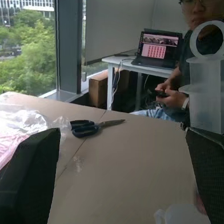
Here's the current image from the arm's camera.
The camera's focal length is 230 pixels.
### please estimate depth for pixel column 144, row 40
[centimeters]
roughly 163.8 cm

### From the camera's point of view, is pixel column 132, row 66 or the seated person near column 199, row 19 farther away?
pixel column 132, row 66

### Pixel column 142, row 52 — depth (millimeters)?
roughly 1667 mm

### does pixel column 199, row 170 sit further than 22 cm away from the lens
nope

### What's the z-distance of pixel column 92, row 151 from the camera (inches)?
roughly 19.5 in

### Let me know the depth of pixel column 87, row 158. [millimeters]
roughly 472 mm

